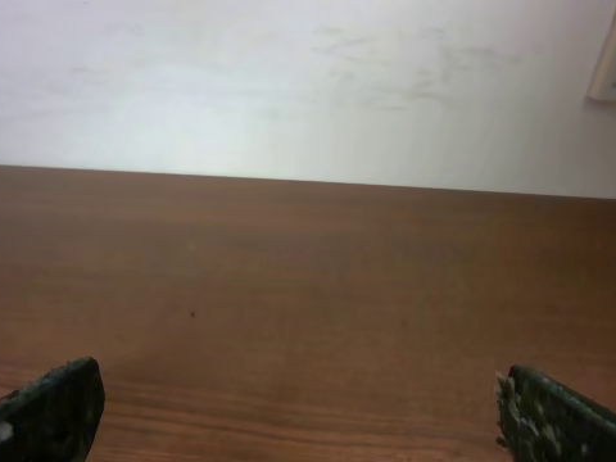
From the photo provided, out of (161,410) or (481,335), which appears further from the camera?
(481,335)

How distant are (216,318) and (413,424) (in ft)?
0.592

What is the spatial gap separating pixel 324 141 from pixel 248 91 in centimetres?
12.6

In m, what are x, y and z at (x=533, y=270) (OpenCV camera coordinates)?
(0.242, 0.042, 0.447)

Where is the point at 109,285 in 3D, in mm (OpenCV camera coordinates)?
(-190, 52, 397)

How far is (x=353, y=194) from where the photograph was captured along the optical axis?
23.38 inches

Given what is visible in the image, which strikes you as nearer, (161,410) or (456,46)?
(161,410)

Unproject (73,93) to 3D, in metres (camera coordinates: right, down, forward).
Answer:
(-0.334, -0.197, 0.588)

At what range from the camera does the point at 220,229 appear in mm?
497

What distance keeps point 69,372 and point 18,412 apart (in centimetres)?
1.5

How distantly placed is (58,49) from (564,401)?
0.680 m

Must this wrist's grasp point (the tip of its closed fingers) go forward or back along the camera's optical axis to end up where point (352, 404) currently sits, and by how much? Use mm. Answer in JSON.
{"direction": "forward", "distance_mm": 197}

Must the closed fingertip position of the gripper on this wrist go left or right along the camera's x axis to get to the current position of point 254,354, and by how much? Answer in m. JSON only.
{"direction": "left", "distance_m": 0.041}

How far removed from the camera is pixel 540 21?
509mm

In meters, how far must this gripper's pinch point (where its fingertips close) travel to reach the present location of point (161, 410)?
0.229

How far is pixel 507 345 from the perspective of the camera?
34.6 centimetres

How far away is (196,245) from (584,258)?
1.432ft

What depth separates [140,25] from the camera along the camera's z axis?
54.0cm

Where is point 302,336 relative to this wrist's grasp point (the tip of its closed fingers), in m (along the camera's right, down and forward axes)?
(-0.004, 0.054, 0.253)

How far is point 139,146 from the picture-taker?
2.040 ft

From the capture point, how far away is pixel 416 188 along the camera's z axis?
2.050 feet

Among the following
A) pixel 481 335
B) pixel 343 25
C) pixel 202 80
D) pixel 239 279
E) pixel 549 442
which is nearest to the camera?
pixel 549 442

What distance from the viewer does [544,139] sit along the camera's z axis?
0.579m

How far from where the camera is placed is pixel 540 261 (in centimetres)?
46.3

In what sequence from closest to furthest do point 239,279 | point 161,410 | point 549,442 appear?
point 549,442
point 161,410
point 239,279

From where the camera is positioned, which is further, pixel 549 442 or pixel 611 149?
pixel 611 149

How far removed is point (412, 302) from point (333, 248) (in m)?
0.114
